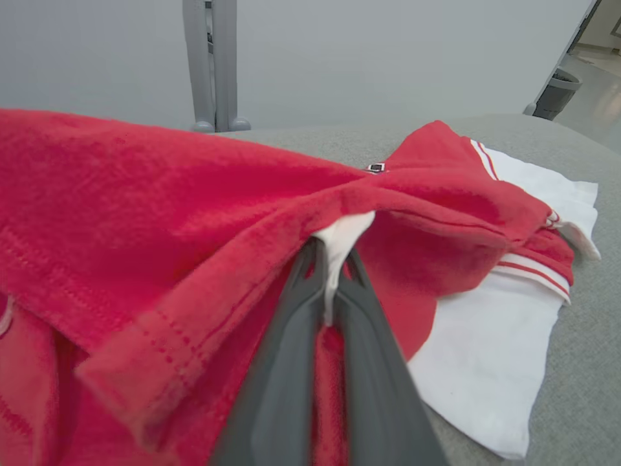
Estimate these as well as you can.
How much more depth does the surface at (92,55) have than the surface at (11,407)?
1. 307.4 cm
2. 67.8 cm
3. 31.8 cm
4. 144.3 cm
3
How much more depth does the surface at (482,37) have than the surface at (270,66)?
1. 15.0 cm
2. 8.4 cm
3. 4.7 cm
1
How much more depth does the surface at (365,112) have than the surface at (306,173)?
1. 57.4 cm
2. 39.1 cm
1
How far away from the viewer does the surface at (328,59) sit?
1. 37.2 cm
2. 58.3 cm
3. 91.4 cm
2
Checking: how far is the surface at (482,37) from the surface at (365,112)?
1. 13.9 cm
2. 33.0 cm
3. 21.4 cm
2
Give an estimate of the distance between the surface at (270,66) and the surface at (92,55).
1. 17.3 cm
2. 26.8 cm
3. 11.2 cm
2
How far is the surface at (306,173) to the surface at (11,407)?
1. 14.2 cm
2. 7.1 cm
1
